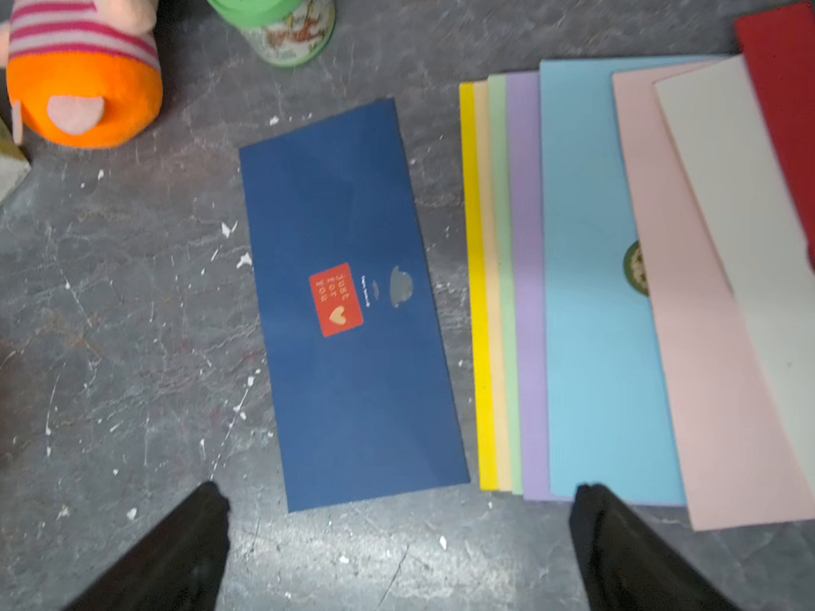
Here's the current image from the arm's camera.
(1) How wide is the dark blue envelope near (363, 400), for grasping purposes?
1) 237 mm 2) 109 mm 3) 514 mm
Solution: 2
